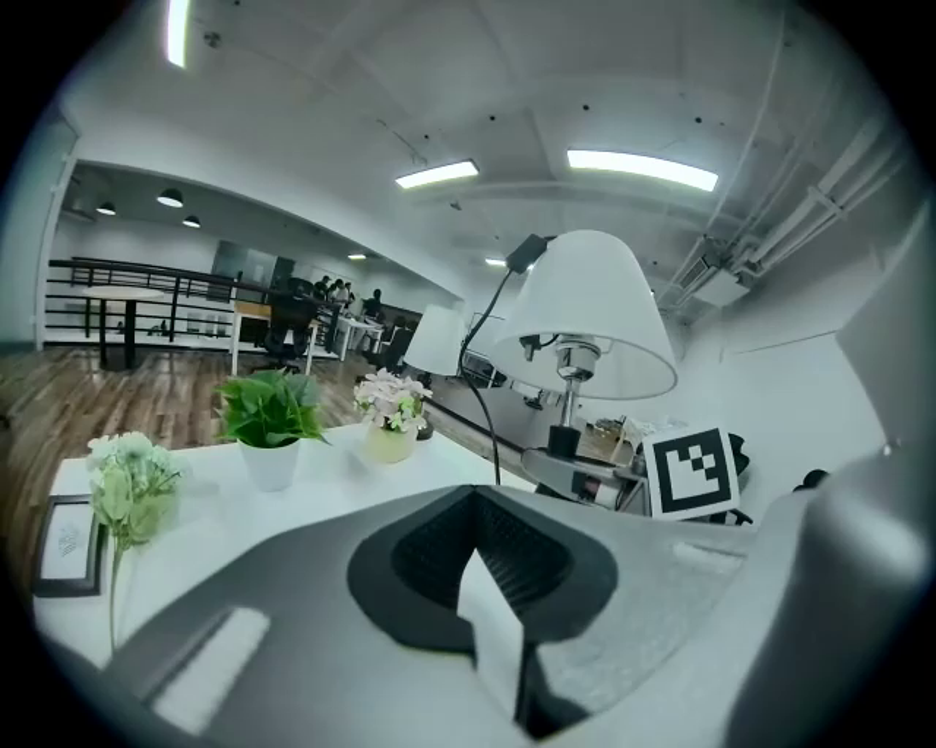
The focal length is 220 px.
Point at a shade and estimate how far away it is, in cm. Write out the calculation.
Pixel: (433, 346)
Edges: (428, 372), (444, 308)
Apparent size = √((444 - 428)² + (372 - 308)²) = 66 px
Real size ≈ 17.2 cm
Distance from the camera = focal length × real size / apparent size = 220 × 17.2 / 66 = 57.3 cm
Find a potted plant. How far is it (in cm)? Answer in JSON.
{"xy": [391, 401], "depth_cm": 41.5}
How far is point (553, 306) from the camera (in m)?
0.17
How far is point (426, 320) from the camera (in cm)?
56.5
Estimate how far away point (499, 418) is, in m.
1.05
